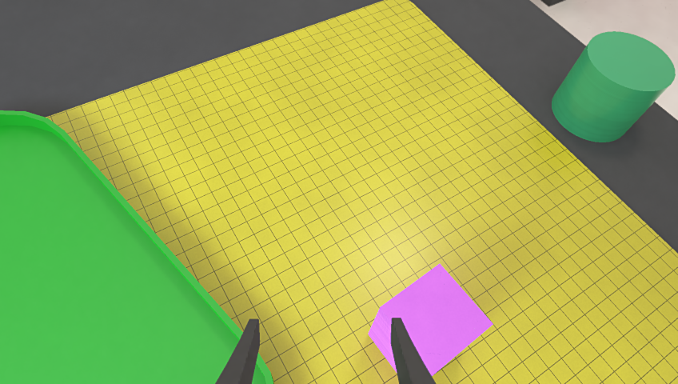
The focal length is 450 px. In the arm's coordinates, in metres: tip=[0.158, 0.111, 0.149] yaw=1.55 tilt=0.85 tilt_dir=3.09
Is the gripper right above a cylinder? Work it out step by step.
Cylinder: at (612, 86)
Going straight down, the gripper lands at: (320, 370)
Offset right in the picture ≈ 0.175 m
Offset up in the picture ≈ 0.154 m
Picture right, in the arm's axes = (cos(yaw), sin(yaw)) = (cos(1.55), sin(1.55)) = (0.021, 1.000)
Picture up, in the arm's axes = (-sin(yaw), cos(yaw)) = (-1.000, 0.021)
Move = offset right × picture right + offset up × picture up = 0.175 × (0.021, 1.000) + 0.154 × (-1.000, 0.021) = (-0.150, 0.178) m
New position = tip + move = (0.158, 0.111) + (-0.150, 0.178) = (0.008, 0.289) m
Distance to move = √((-0.150)² + 0.178²) = 0.233 m
Lined up (within 0.02 m)? 0.233 ≥ 0.02, so no
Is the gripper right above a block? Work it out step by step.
Block: at (431, 319)
Going straight down, the gripper lands at: (320, 370)
Offset right in the picture ≈ 0.046 m
Offset up in the picture ≈ 0.012 m
Picture right, in the arm's axes = (cos(yaw), sin(yaw)) = (cos(1.55), sin(1.55)) = (0.021, 1.000)
Picture up, in the arm's axes = (-sin(yaw), cos(yaw)) = (-1.000, 0.021)
Move = offset right × picture right + offset up × picture up = 0.046 × (0.021, 1.000) + 0.012 × (-1.000, 0.021) = (-0.011, 0.046) m
New position = tip + move = (0.158, 0.111) + (-0.011, 0.046) = (0.147, 0.157) m
Distance to move = √((-0.011)² + 0.046²) = 0.047 m
Lined up (within 0.02 m)? 0.047 ≥ 0.02, so no
